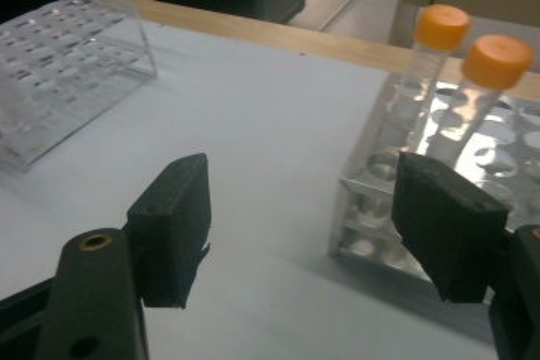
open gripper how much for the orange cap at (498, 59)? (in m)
0.019
